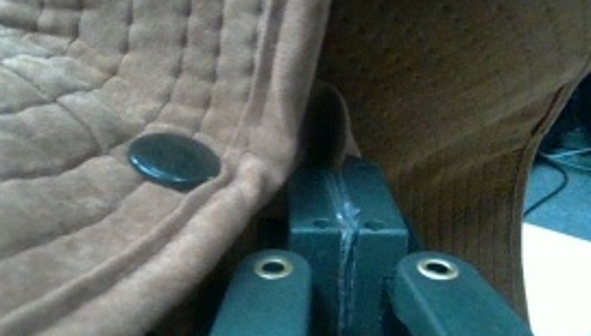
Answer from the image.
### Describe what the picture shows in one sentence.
A dark gripper is up against a brown, stitched, suede-like fabric item with a dark button on it.

### What's the depth to the spot at pixel (227,99)? (Unit: inches)
3.6

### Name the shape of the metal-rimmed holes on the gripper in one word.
Round

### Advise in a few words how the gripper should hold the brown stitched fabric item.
Pinch the edge gently.

### Let me know the depth of the dark round snap located at (175,160). (Unit: inches)
3.2

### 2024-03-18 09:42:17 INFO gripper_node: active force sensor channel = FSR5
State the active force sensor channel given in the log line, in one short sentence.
The active force sensor channel is FSR5.

### Is the stitched suede brim located at (38,182) farther from the camera than the spot at pixel (240,53)? Return a boolean.
False

### Where along the depth axis is the spot at pixel (193,16), counting from the camera? (Unit: inches)
3.6

